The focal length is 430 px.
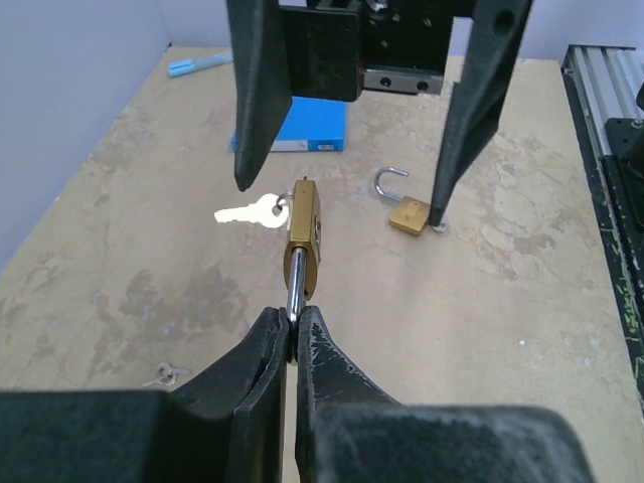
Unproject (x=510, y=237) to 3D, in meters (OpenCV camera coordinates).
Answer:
(0.220, -0.004, 0.505)

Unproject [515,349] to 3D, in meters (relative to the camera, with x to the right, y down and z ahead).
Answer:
(0.190, 0.106, 0.423)

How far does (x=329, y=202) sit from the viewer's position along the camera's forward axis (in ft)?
1.826

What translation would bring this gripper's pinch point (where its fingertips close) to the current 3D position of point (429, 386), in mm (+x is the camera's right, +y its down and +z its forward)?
(110, 110, 258)

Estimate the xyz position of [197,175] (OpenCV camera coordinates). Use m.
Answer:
(-0.174, -0.092, 0.603)

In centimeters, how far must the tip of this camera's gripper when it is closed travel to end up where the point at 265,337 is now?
3.9

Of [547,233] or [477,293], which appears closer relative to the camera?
[477,293]

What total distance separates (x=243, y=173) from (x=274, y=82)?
0.051m

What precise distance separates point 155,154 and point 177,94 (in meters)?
0.154

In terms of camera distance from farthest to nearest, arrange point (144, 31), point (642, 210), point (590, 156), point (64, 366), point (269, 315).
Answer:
point (144, 31) > point (590, 156) > point (642, 210) > point (64, 366) > point (269, 315)

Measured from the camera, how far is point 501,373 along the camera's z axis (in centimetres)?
40.9

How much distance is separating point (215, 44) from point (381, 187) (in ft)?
1.646

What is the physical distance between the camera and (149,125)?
685mm

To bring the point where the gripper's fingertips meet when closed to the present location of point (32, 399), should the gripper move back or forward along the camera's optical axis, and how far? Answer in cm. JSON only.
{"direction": "back", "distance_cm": 11.5}

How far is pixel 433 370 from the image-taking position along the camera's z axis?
0.415 metres

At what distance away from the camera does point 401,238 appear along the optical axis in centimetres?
51.4

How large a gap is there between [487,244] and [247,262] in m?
0.280

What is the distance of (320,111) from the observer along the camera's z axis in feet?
2.131

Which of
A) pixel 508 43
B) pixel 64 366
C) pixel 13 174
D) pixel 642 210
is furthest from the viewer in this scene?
pixel 13 174

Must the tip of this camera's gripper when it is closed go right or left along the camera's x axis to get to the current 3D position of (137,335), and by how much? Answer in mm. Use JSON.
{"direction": "left", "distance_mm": 188}

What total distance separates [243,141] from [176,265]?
353 millimetres

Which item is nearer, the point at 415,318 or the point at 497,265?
the point at 415,318

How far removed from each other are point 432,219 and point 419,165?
0.425 metres

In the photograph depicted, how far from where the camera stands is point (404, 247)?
0.507 meters

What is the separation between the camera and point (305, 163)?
60.4 cm

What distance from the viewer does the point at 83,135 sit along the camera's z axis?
0.643m
